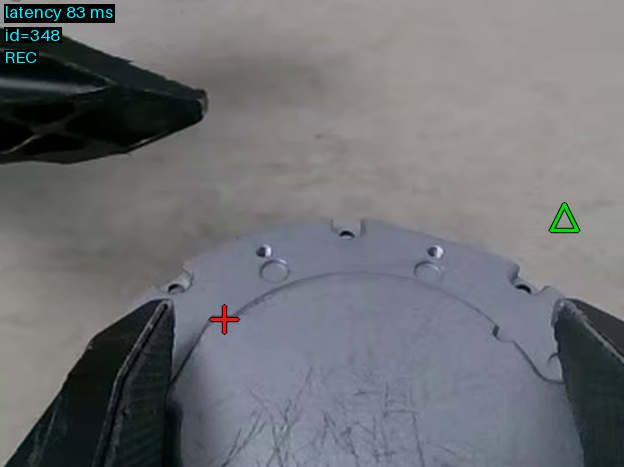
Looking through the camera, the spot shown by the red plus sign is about 0.11 meters away.
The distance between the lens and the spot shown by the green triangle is 0.18 meters.
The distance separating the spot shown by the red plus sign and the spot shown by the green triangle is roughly 0.10 meters.
